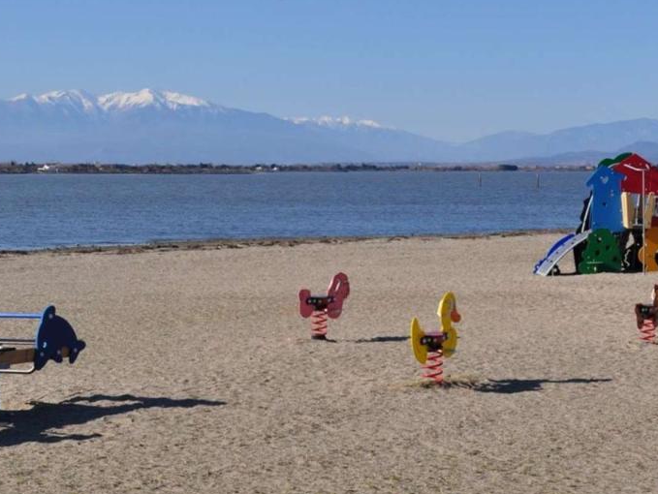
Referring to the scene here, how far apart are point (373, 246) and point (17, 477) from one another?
114 ft

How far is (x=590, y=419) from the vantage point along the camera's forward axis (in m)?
11.5

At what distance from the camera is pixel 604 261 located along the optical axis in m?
28.9

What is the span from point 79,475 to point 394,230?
2038 inches

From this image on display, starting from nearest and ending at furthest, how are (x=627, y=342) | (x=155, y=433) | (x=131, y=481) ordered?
(x=131, y=481), (x=155, y=433), (x=627, y=342)

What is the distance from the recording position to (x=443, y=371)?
46.8 ft

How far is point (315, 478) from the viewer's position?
31.0 feet

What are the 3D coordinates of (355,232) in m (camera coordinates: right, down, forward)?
(1.13, -0.61, 58.28)

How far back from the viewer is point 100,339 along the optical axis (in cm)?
1797

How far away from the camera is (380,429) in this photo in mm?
11191

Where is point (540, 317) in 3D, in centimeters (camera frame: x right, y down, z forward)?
(316, 105, 2023)

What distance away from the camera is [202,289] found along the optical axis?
26.4 m

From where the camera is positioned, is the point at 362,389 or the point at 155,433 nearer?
the point at 155,433

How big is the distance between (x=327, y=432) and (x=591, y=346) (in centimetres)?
641

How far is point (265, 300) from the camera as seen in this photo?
2347 cm

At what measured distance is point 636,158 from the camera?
29.9m

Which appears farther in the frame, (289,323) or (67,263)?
(67,263)

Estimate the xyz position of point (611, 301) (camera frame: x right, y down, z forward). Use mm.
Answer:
(4720, 916, 22481)

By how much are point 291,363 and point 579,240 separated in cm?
1519

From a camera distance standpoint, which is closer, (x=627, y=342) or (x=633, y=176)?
(x=627, y=342)

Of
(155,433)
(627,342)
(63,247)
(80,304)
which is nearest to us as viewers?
(155,433)

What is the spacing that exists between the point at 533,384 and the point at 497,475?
13.8 feet

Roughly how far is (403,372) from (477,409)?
235 centimetres
